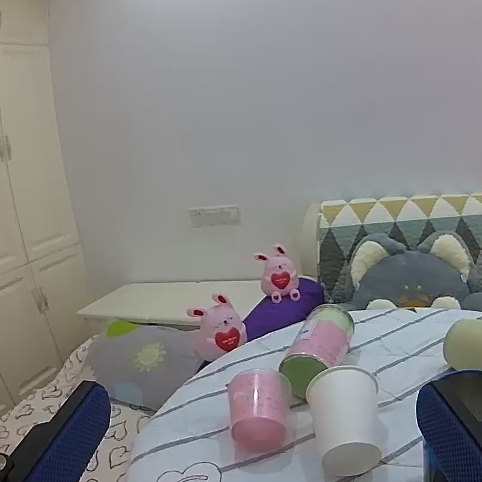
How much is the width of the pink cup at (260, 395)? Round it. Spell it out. Six centimetres
